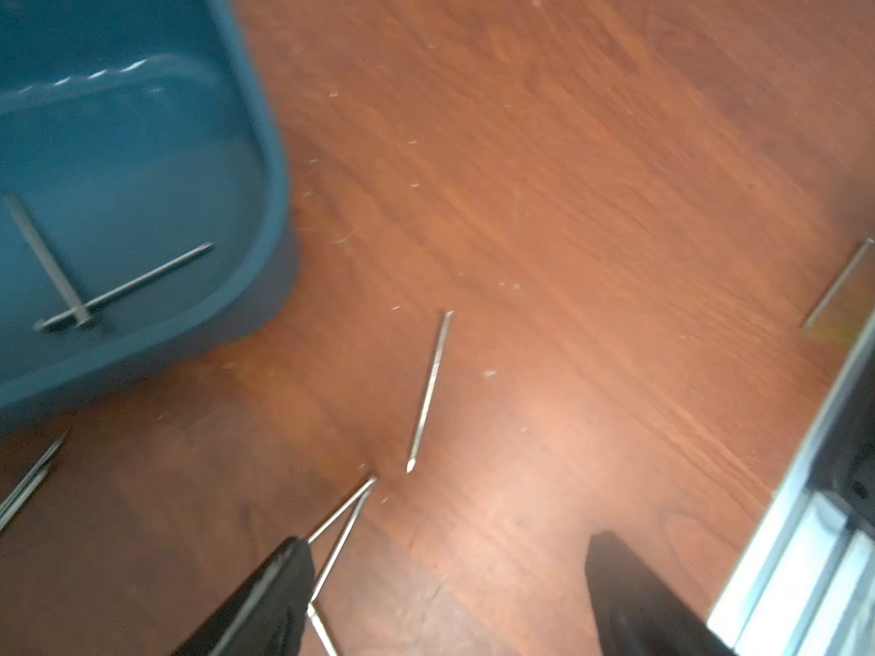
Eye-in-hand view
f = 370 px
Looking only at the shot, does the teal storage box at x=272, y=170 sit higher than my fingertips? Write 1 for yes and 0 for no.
1

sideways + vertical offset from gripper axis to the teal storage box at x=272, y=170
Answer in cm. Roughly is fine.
left by 6 cm, up by 8 cm

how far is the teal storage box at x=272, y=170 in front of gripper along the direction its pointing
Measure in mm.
71 mm

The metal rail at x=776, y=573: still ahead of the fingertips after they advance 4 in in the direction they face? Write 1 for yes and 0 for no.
0

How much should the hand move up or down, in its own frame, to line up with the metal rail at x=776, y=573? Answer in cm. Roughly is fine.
down by 11 cm

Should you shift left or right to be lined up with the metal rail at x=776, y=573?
right

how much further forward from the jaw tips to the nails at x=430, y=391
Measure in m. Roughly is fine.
0.09 m

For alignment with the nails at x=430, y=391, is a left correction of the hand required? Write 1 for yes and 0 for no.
1

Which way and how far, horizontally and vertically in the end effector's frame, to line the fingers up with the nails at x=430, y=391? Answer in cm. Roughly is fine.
left by 1 cm, down by 2 cm

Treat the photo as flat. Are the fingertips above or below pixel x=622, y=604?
above

